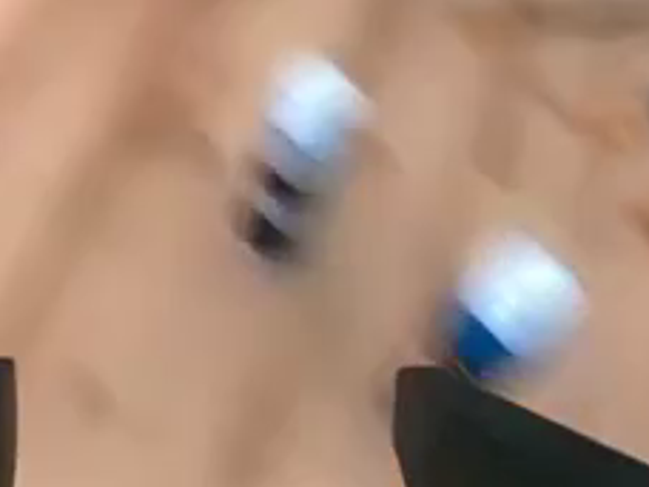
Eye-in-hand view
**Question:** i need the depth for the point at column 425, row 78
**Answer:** In this image, the depth of the point at column 425, row 78 is roughly 53.3 centimeters.

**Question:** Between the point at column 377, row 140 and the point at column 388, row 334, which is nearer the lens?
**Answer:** In the comparison between the point at column 388, row 334 and the point at column 377, row 140, the closer to the camera is the point at column 388, row 334.

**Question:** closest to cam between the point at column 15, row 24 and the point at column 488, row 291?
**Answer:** Between the point at column 15, row 24 and the point at column 488, row 291, the one that comes first in depth is the point at column 488, row 291.

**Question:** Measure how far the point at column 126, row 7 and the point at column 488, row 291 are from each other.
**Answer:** The actual distance between the point at column 126, row 7 and the point at column 488, row 291 is close to 28.6 centimeters.

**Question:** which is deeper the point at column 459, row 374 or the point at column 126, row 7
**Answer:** Comparing the point at column 126, row 7 and the point at column 459, row 374, the more distant object is the point at column 126, row 7.

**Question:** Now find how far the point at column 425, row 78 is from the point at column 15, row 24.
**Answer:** The point at column 425, row 78 lies at a distance from the point at column 15, row 24 of about 22.8 centimeters.

